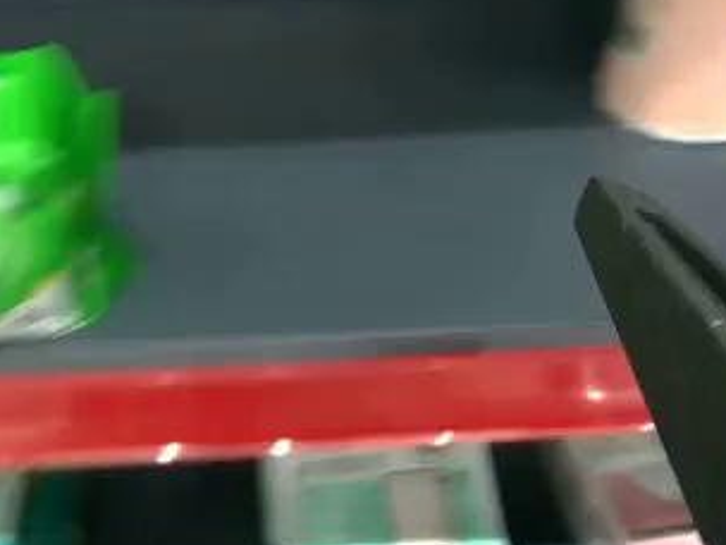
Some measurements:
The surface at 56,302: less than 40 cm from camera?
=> Yep
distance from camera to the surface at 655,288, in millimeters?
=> 115 mm
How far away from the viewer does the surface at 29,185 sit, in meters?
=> 0.252 m
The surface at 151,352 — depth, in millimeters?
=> 304 mm
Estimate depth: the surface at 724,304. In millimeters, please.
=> 108 mm
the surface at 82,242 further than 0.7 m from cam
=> Nope
